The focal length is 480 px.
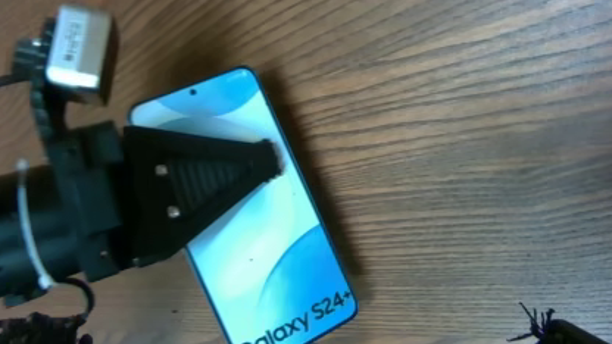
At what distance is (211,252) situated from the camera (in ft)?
0.847

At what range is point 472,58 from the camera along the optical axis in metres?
0.236

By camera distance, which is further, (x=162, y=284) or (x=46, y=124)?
(x=162, y=284)

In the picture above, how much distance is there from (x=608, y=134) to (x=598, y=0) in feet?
0.193

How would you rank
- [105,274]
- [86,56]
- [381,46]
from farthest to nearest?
[381,46], [86,56], [105,274]

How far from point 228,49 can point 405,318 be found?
20.4 centimetres

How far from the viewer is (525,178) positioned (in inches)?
9.28

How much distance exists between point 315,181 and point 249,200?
0.053 metres

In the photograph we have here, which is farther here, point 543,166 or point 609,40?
point 543,166

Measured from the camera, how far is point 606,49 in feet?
0.678

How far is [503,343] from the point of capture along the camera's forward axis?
0.260m

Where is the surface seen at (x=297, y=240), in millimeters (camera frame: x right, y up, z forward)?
(-4, -38, 266)

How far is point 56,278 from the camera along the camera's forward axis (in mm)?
221

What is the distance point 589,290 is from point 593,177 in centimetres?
5.7

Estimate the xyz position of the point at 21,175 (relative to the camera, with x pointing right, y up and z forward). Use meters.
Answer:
(-0.131, -0.002, 0.219)

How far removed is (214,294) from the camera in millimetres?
256

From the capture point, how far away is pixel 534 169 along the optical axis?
0.233m

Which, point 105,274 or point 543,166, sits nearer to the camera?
point 105,274

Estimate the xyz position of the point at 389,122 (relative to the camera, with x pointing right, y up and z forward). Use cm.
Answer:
(4.7, 2.8, 26.7)

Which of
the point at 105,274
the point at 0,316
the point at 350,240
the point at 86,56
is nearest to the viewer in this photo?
the point at 105,274

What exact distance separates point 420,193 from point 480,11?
0.099 meters

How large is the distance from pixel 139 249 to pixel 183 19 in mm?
177

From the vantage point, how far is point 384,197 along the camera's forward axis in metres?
0.278
